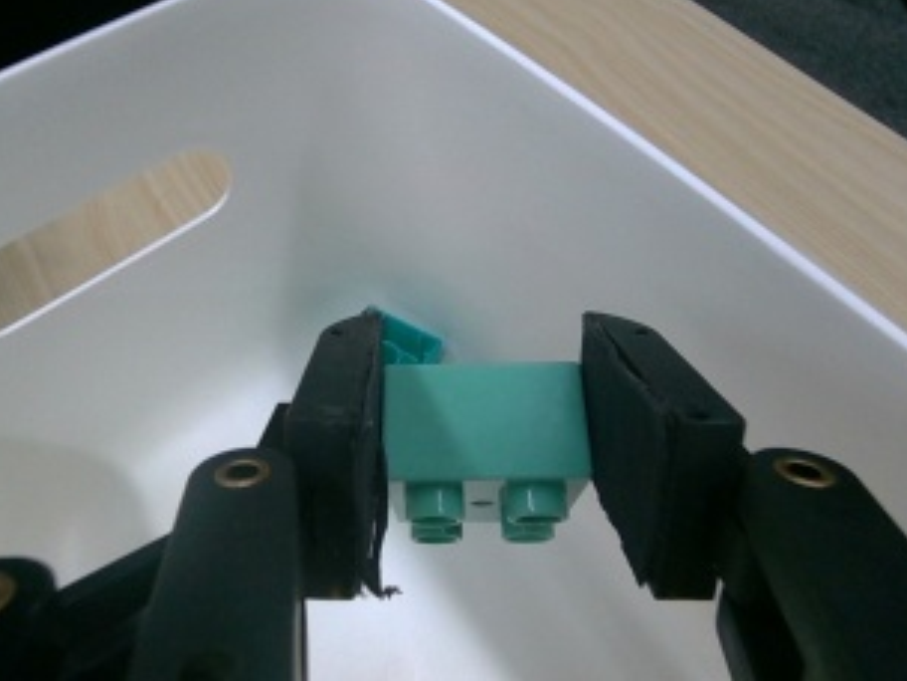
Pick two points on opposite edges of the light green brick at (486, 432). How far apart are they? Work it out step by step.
Physical size ≈ 2.5 cm
Endpoints: (485, 367), (489, 522)
Size in pixels = √((489 − 485)² + (522 − 367)²) = 155 px
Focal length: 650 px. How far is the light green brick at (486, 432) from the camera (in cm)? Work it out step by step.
Distance from the camera = focal length × physical size / size in pixels = 650 × 2.5 / 155 = 10.5 cm
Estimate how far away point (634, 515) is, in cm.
8.0
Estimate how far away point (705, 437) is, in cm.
7.1
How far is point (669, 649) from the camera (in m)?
0.201
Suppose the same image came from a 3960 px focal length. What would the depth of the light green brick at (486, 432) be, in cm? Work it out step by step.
Distance from the camera = focal length × physical size / size in pixels = 3960 × 2.5 / 155 = 63.9 cm
